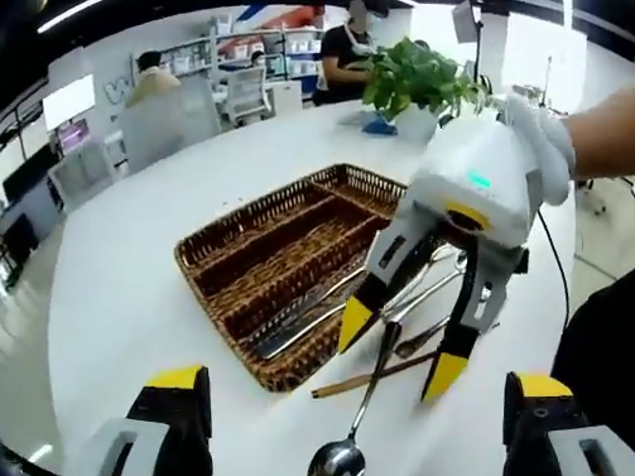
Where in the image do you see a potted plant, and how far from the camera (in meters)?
(418, 78), 0.597 meters

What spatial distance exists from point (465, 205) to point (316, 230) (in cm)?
32.0

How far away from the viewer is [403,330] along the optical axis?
0.906ft

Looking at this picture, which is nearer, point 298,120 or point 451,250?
point 451,250

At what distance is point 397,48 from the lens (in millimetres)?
628

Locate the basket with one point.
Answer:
[234,245]

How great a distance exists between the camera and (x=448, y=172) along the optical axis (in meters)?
0.107

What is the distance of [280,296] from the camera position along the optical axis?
30.3 centimetres

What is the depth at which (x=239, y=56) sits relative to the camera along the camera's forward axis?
3620mm

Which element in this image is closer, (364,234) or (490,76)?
(364,234)

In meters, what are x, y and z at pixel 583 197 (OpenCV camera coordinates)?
(2.924, -0.499, 1.832)

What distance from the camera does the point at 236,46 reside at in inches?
138.25

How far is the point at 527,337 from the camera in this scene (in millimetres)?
233

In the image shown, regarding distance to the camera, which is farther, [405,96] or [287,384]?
[405,96]

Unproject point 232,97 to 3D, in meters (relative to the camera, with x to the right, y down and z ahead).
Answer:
(-0.916, -1.417, 2.377)

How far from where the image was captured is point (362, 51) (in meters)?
1.310

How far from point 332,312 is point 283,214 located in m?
0.224

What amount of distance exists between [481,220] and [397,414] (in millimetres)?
200

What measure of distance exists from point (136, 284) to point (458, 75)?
0.879m
